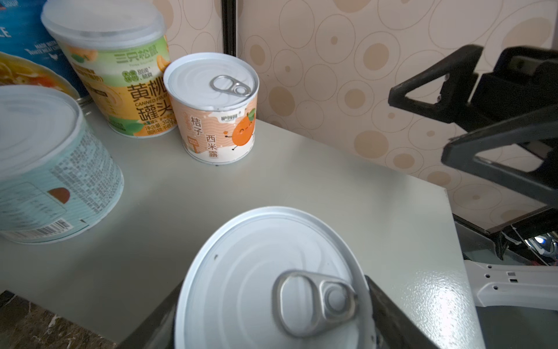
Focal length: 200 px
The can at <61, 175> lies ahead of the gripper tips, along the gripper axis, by 3.7 centimeters.
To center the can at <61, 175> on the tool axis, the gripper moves 11.9 centimeters left and 3.8 centimeters up.
